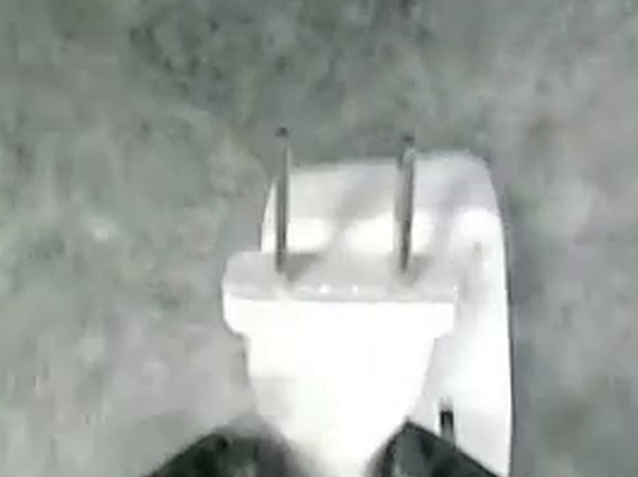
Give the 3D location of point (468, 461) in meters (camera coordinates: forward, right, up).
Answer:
(0.117, 0.016, -0.024)

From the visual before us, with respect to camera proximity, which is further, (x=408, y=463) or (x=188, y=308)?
(x=188, y=308)

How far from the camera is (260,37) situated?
14.7 centimetres

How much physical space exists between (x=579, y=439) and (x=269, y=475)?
7.4 cm

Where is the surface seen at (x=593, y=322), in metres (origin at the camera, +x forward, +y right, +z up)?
(0.166, 0.042, -0.013)

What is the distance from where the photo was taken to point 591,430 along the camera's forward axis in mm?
174

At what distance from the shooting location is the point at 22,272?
0.161 metres

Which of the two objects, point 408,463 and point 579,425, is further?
point 579,425

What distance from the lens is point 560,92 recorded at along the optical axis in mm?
150

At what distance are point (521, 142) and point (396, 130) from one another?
0.059ft

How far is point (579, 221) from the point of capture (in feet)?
0.520

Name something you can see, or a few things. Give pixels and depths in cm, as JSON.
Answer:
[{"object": "white two-prong plug", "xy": [336, 336], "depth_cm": 12.0}]

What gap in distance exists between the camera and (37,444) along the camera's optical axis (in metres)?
0.174

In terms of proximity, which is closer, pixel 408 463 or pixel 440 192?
pixel 408 463

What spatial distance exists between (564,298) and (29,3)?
0.087m

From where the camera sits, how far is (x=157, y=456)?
175 millimetres

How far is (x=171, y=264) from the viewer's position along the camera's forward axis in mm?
161
